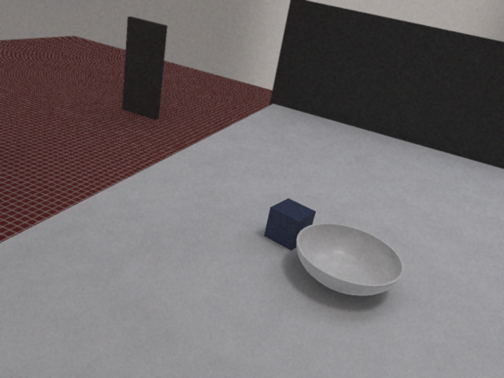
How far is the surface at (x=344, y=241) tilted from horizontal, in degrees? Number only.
51
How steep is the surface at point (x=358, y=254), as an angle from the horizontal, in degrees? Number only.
38
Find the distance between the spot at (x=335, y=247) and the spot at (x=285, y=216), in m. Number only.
0.09
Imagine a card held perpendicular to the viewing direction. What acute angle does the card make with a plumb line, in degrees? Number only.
25
